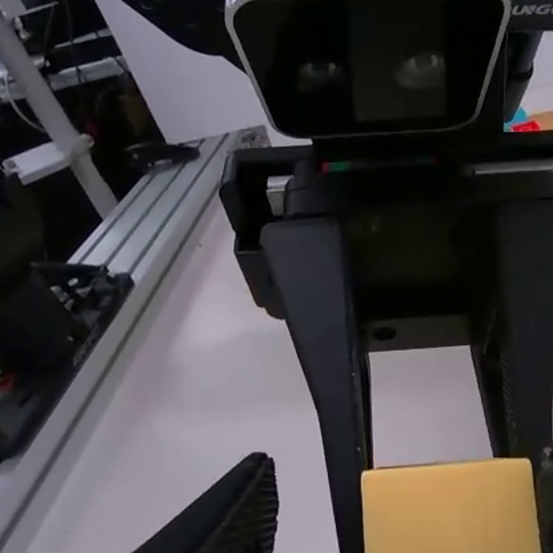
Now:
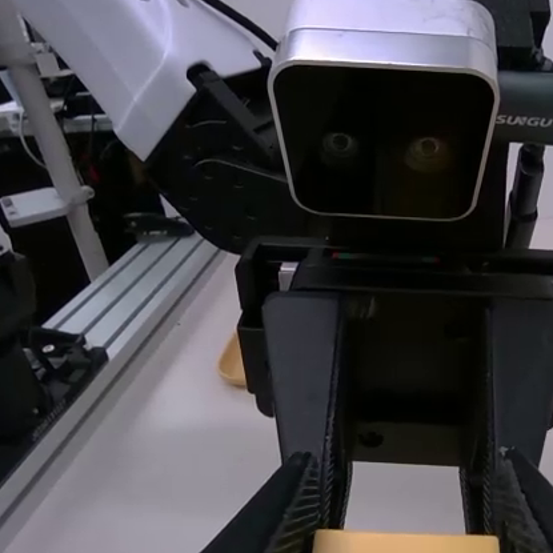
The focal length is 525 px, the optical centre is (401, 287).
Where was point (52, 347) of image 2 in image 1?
[76, 279]
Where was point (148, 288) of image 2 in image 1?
[162, 213]
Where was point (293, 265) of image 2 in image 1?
moved
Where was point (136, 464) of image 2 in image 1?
[182, 377]
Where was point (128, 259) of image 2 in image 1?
[137, 191]
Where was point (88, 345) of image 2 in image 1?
[112, 273]
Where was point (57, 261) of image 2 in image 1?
[75, 219]
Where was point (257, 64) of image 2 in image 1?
out of view
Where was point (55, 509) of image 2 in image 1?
[112, 428]
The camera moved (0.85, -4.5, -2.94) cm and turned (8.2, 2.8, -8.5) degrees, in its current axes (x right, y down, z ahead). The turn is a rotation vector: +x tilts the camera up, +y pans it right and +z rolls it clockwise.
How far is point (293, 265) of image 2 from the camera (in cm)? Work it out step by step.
Match in image 1: it moved, so can't triangulate
Depth by eye ≈ 14.8 cm
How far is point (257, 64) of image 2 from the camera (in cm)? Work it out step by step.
Match in image 1: out of view, so can't triangulate
Depth by eye ≈ 23.9 cm
